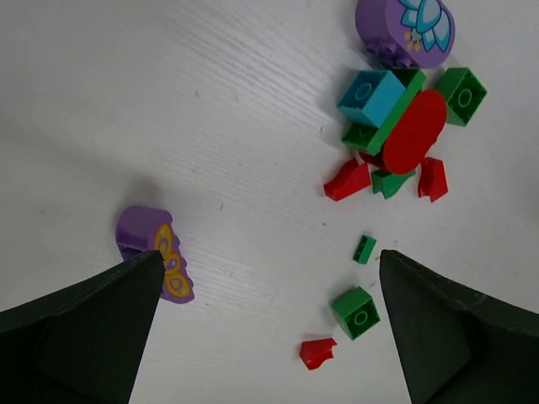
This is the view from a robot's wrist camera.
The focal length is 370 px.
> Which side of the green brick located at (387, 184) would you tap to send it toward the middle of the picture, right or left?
Right
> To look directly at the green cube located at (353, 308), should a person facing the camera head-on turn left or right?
Left
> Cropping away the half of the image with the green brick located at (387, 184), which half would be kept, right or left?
Left
